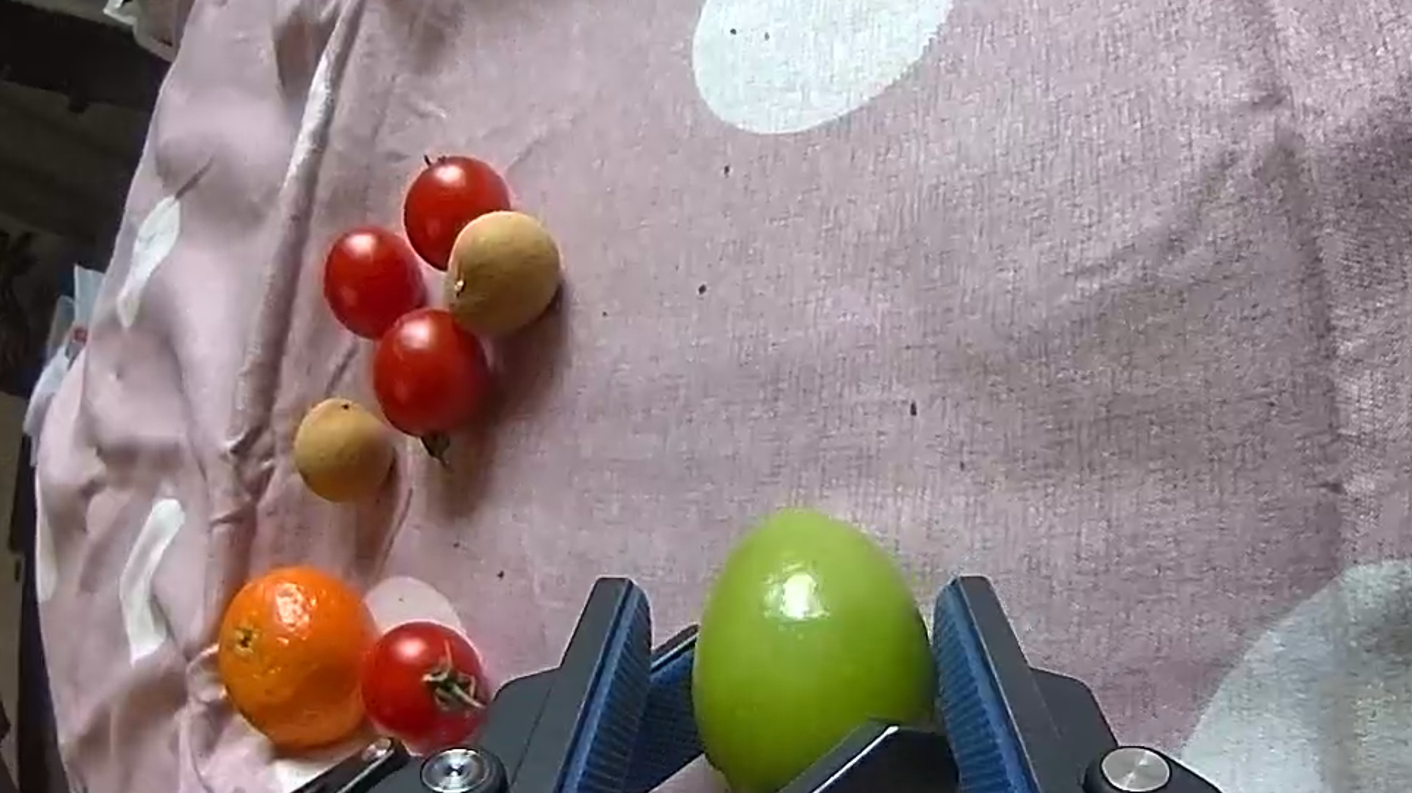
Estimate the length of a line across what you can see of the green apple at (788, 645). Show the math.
Real size ≈ 3.2 cm
Edge pixels: (693, 693), (907, 587)
Apparent size = sqrt((907 - 693)^2 + (693 - 587)^2) = 239 px
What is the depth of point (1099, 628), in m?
0.114
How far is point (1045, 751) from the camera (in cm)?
8.0
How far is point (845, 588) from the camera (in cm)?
11.2
